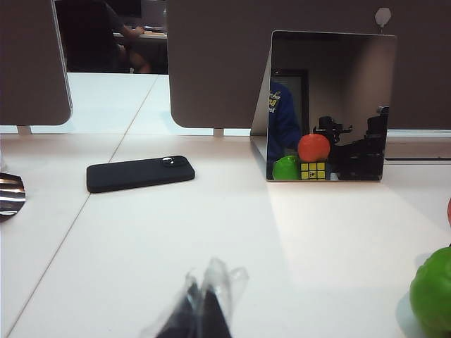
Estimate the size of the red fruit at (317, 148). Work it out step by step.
Actual size ~ 5.2 cm
Endpoints: (298, 148), (330, 148)
Size in pixels = 330 - 298 = 32 px
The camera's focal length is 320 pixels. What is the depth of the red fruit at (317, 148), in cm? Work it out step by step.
Depth = focal length * actual size / size in pixels = 320 * 5.2 / 32 = 52.0 cm
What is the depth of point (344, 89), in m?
0.508
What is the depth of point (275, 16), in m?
0.601
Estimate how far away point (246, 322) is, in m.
0.283
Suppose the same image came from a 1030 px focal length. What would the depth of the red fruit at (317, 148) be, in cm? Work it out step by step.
Depth = focal length * actual size / size in pixels = 1030 * 5.2 / 32 = 167.4 cm
